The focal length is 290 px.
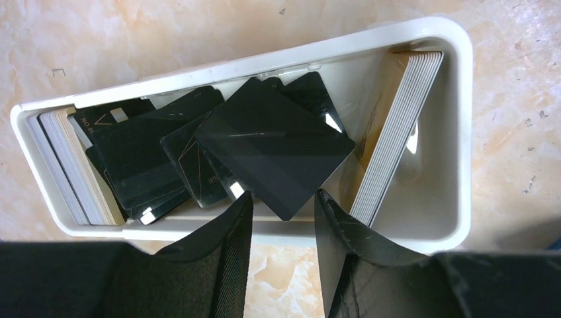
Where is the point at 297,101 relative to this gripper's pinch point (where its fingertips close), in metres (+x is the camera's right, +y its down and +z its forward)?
(0.007, -0.054, 0.024)

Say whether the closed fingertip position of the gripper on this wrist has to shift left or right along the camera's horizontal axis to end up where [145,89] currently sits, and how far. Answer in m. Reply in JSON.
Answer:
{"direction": "left", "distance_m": 0.072}

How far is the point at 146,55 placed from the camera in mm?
213

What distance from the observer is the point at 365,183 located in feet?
0.430

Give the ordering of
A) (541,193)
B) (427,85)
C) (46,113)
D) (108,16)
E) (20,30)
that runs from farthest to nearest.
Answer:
(20,30), (108,16), (46,113), (541,193), (427,85)

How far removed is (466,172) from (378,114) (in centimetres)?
4.4

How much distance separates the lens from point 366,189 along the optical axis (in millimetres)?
132

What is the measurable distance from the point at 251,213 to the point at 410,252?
0.248ft

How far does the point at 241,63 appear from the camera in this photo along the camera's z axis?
0.415 feet

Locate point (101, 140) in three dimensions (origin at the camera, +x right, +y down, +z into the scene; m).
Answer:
(-0.115, -0.012, 0.178)

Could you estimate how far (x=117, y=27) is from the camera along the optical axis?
21.3 centimetres

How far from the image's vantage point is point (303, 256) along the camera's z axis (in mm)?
229

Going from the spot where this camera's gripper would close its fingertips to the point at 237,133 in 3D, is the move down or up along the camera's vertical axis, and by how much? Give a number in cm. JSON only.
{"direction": "up", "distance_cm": 3.3}

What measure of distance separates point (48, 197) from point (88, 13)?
142 millimetres

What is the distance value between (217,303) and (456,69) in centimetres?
11.0

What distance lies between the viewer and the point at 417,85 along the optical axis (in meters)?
0.113

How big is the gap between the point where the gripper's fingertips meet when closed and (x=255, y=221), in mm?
29

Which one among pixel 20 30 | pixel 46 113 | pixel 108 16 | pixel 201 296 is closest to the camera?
pixel 201 296

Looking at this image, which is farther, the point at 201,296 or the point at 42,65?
the point at 42,65

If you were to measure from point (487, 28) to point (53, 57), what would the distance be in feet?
1.043

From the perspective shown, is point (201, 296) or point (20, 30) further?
point (20, 30)

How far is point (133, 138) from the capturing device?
7.17 inches

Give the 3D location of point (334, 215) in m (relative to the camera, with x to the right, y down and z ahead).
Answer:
(0.018, 0.021, 0.106)

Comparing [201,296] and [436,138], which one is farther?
[436,138]

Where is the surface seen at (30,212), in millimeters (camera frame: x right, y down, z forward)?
(-296, 62, 328)

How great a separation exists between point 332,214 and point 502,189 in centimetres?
12.8

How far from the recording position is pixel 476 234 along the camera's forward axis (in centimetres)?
18.2
